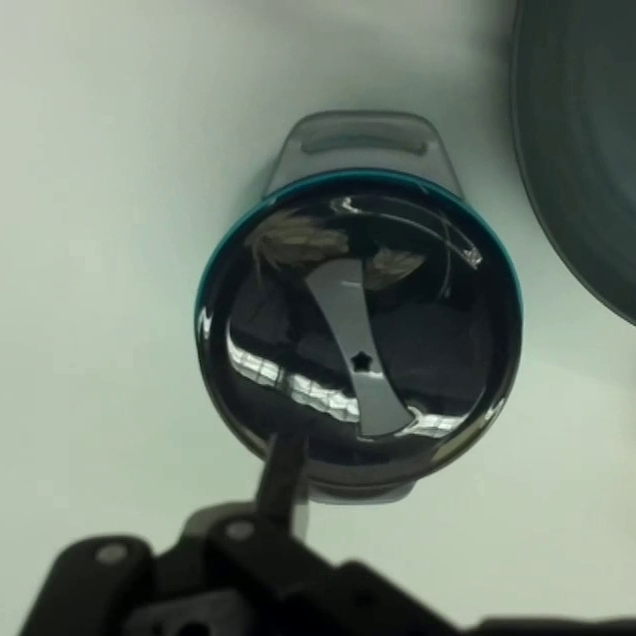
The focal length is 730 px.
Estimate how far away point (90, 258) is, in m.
0.323
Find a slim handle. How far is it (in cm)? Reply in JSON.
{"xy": [350, 325], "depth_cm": 24.1}
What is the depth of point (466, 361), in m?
0.255
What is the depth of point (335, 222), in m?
0.231
